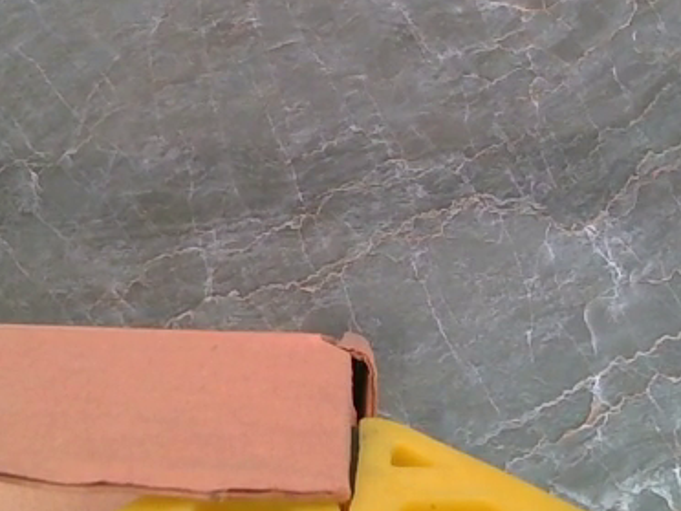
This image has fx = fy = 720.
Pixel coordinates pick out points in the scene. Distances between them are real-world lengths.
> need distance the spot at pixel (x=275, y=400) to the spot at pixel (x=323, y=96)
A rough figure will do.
6 inches
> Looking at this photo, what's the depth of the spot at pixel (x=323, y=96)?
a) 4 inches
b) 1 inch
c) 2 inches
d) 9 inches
d)
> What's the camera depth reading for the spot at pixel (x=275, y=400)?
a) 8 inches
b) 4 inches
b)
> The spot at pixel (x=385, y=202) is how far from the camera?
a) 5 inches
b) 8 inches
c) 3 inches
b)
